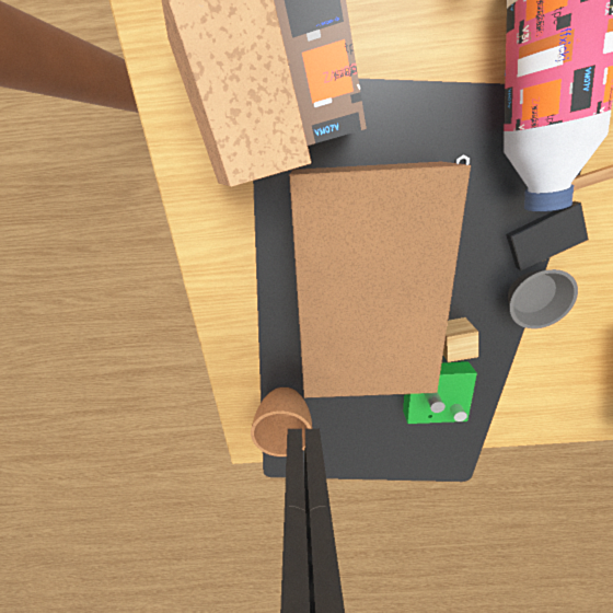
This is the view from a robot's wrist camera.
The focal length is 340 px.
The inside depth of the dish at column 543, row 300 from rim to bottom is 1.5 cm.
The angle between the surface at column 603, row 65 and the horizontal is 16°.
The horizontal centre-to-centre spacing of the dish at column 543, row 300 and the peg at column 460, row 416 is 13.8 cm.
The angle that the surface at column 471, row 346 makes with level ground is 0°.
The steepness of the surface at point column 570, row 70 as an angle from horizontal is 20°.
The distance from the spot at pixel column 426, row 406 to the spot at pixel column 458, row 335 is 9.3 cm.
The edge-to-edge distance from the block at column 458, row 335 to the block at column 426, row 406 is 2.1 cm.
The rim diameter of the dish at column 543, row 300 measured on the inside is 5.2 cm.
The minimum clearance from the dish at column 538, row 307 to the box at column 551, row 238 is 0.6 cm.
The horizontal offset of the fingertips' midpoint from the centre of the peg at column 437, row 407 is 17.7 cm.
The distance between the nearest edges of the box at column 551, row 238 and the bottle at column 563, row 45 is 2.0 cm.
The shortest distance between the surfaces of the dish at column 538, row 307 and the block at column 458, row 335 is 3.4 cm.
